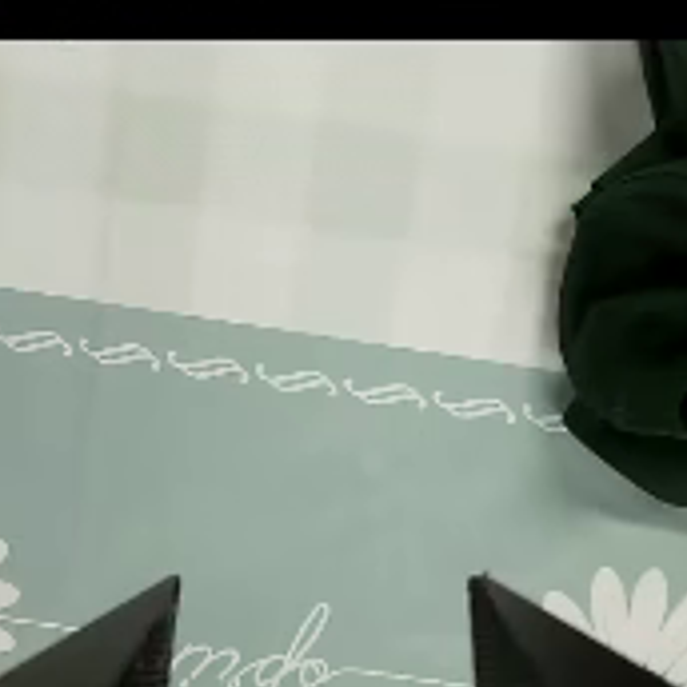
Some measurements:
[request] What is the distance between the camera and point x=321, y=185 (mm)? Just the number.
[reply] 361
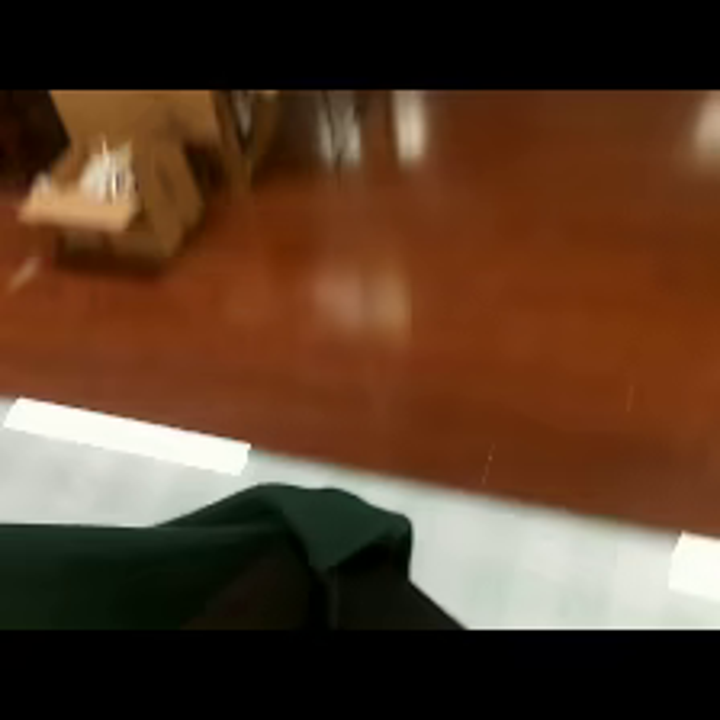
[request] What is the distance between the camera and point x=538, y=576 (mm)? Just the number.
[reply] 619
